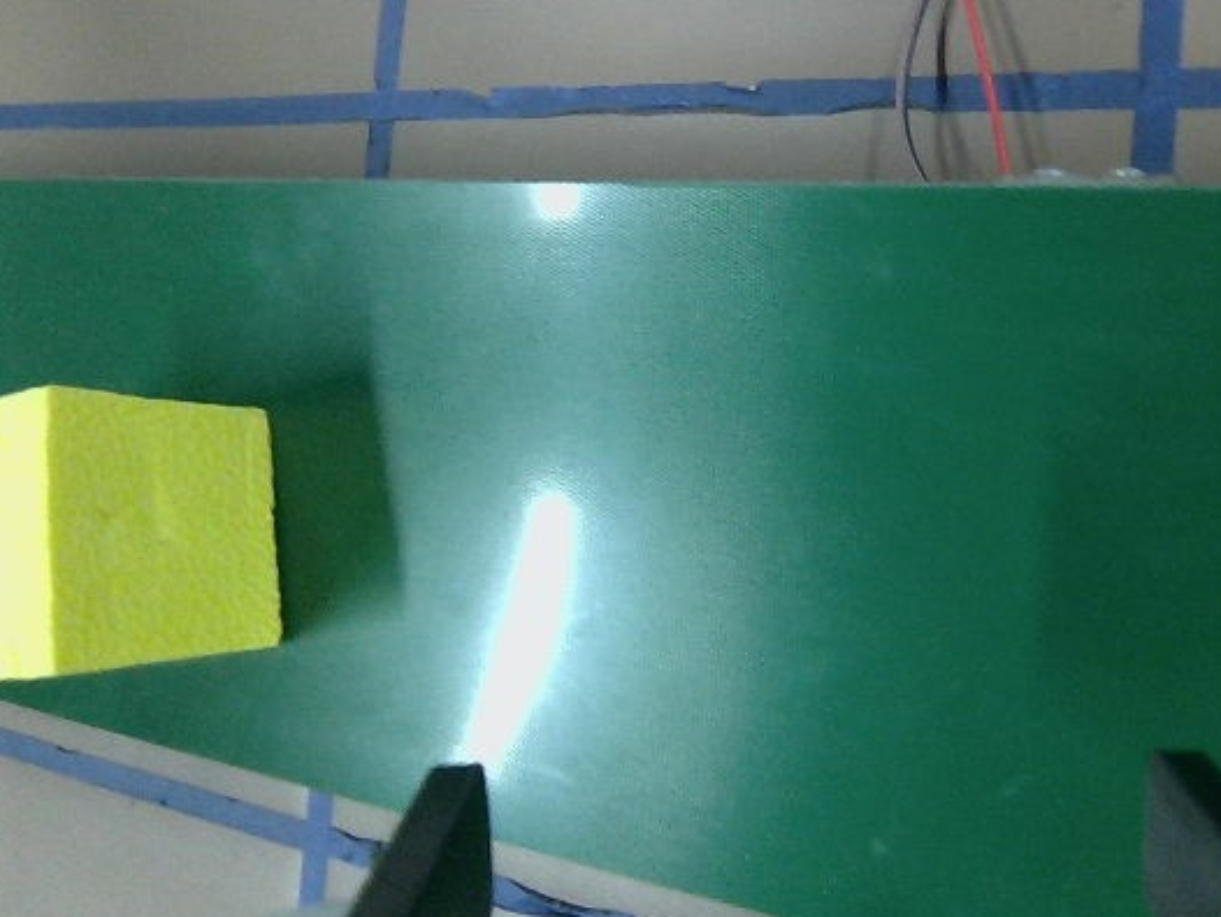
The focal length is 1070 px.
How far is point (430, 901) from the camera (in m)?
0.118
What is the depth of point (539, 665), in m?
0.240
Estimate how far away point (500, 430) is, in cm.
24.8
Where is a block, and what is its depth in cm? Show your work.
Position in the image: (131, 535)
Opposite edges: (133, 398), (133, 665)
Apparent size = 665 − 398 = 267 px
Physical size ≈ 5.8 cm
Distance from the camera = focal length × physical size / apparent size = 1070 × 5.8 / 267 = 23.2 cm
